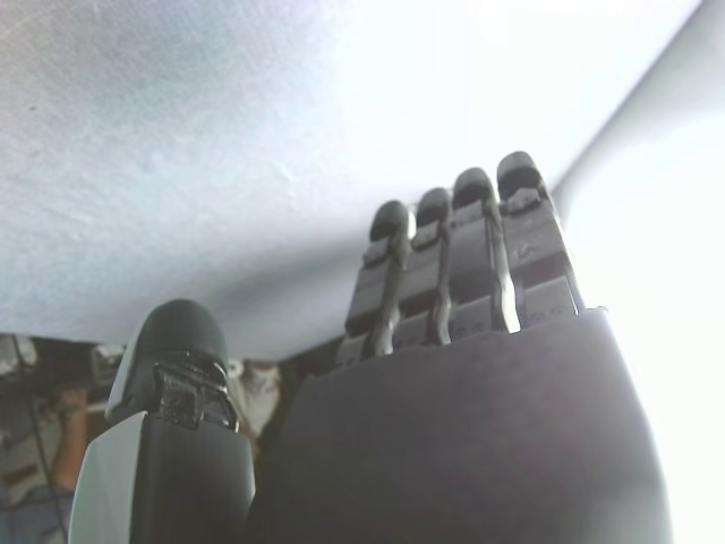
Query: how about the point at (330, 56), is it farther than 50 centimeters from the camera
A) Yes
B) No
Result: B)
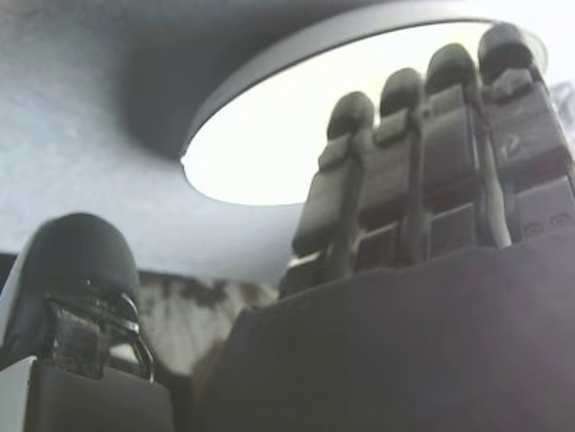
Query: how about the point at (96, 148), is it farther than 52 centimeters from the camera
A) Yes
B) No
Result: B)
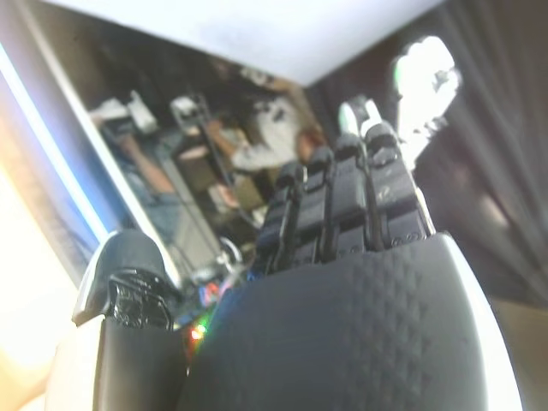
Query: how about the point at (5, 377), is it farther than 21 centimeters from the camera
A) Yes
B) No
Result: A)
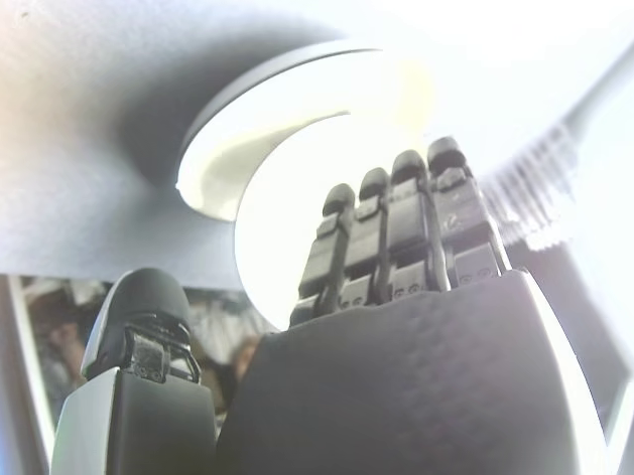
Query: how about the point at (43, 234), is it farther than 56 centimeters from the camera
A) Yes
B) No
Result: B)
